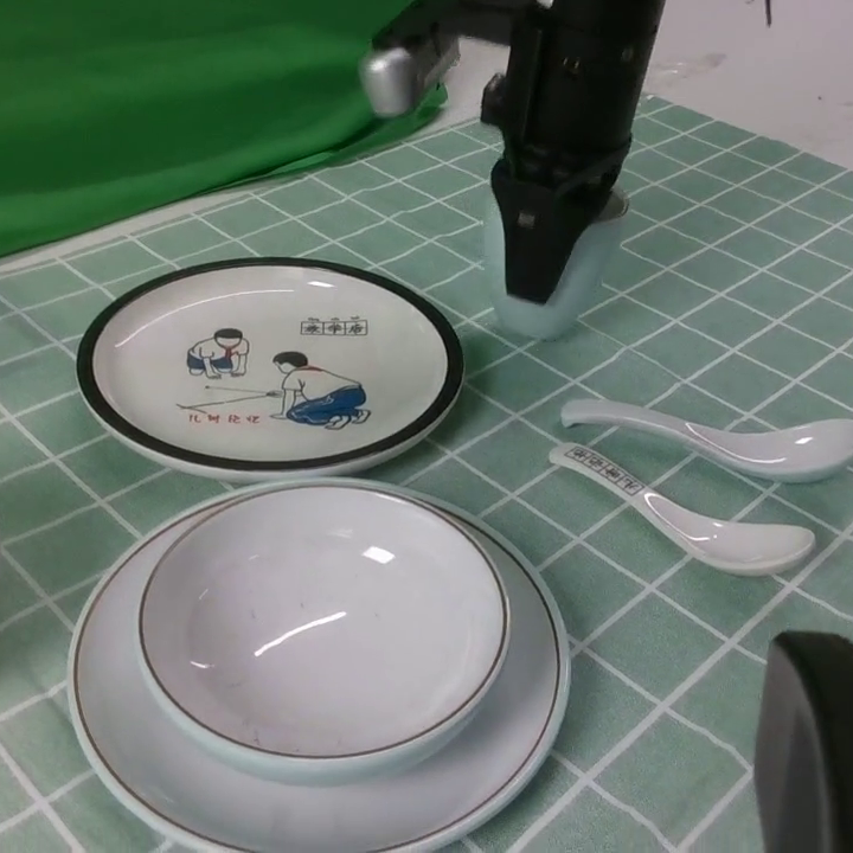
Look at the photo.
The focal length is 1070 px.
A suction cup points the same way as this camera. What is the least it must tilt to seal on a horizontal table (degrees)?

52 degrees

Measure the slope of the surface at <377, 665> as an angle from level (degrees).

15 degrees

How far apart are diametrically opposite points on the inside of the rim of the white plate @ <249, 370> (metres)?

0.18 m

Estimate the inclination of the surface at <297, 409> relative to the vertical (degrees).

89 degrees

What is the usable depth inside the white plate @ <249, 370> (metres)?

0.02 m

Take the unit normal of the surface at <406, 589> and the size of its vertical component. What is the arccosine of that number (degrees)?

54 degrees

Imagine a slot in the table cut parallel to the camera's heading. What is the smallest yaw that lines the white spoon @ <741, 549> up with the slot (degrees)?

48 degrees

